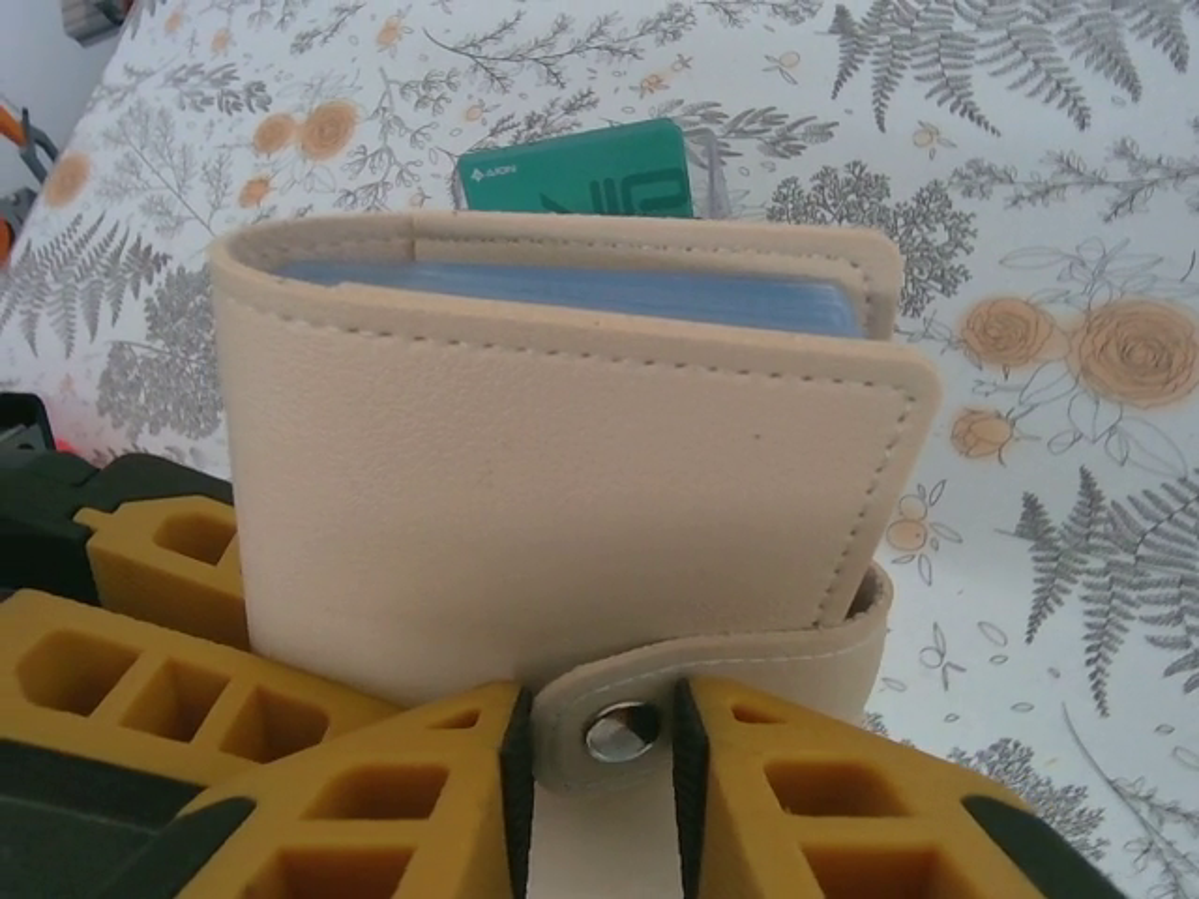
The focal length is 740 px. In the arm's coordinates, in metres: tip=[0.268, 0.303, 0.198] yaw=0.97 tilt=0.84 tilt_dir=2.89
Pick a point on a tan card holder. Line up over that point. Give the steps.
Tan card holder: pixel (592, 506)
Where the gripper would land: (606, 717)
Offset right in the picture ≈ 0.008 m
Offset up in the picture ≈ 0.020 m
Picture right, in the arm's axes = (cos(yaw), sin(yaw)) = (cos(0.97), sin(0.97)) = (0.565, 0.825)
Picture up, in the arm's axes = (-sin(yaw), cos(yaw)) = (-0.825, 0.565)
Move = offset right × picture right + offset up × picture up = 0.008 × (0.565, 0.825) + 0.020 × (-0.825, 0.565) = (-0.012, 0.018) m
Target = tip + move = (0.268, 0.303) + (-0.012, 0.018) = (0.256, 0.321) m
Length of the move = √((-0.012)² + 0.018²) = 0.022 m
Lined up before moving (within 0.02 m)? 0.022 ≥ 0.02, so no
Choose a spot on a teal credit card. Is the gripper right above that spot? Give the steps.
Teal credit card: pixel (622, 169)
Where the gripper would land: (606, 717)
Offset right in the picture ≈ -0.037 m, after correcting for the viewing angle (in raw pixels, the point is right of the landing spot)
Offset up in the picture ≈ 0.181 m
Picture right, in the arm's axes = (cos(yaw), sin(yaw)) = (cos(0.97), sin(0.97)) = (0.565, 0.825)
Picture up, in the arm's axes = (-sin(yaw), cos(yaw)) = (-0.825, 0.565)
Move = offset right × picture right + offset up × picture up = -0.037 × (0.565, 0.825) + 0.181 × (-0.825, 0.565) = (-0.170, 0.072) m
Target = tip + move = (0.268, 0.303) + (-0.170, 0.072) = (0.098, 0.375) m
Length of the move = √((-0.170)² + 0.072²) = 0.185 m
Lined up (within 0.02 m)? 0.185 ≥ 0.02, so no
